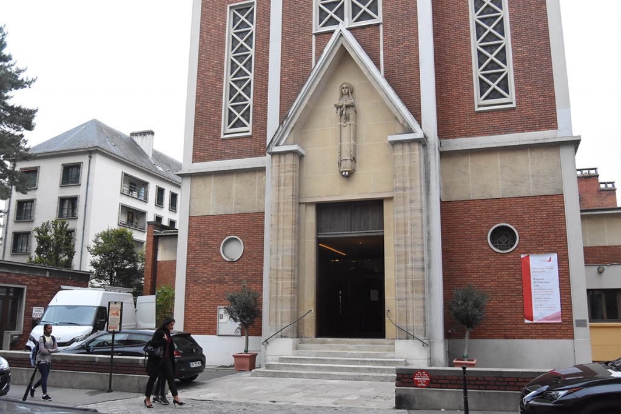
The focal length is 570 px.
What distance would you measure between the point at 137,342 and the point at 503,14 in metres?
14.8

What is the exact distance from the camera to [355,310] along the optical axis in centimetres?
2178

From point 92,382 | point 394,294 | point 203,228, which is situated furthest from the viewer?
point 203,228

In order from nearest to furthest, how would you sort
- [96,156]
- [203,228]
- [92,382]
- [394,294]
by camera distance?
[92,382]
[394,294]
[203,228]
[96,156]

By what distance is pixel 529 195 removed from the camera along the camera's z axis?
16.8 metres

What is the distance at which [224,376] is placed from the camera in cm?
1608

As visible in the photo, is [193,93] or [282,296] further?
[193,93]

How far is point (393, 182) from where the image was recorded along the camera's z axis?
1686 cm

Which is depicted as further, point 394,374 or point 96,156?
point 96,156

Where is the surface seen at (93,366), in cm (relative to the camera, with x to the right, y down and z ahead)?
(-518, 381, 1354)

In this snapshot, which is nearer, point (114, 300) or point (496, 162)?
point (496, 162)

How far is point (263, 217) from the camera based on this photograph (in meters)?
19.2

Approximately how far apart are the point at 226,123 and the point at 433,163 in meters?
7.87

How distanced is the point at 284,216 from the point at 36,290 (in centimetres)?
1563

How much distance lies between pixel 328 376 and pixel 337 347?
1.58 metres

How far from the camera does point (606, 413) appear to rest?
277 inches

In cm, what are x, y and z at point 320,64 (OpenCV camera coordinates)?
(32, -456, 1812)

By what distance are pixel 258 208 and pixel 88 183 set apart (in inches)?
1299

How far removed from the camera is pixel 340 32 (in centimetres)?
1822

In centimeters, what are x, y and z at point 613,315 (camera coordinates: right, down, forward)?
(1129, 404, 2111)

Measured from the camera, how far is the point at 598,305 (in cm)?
2125

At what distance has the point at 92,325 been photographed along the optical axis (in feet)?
65.9

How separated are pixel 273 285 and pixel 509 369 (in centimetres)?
844
